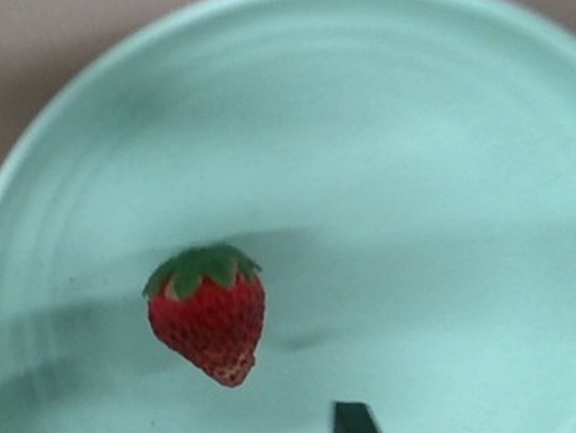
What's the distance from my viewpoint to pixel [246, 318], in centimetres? About 19 centimeters
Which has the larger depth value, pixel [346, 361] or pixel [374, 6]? Pixel [346, 361]
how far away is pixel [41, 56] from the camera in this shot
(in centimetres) About 18 centimeters
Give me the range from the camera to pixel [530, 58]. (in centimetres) About 18 centimeters
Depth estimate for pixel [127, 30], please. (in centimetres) About 18 centimeters
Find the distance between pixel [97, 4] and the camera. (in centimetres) About 18 centimeters
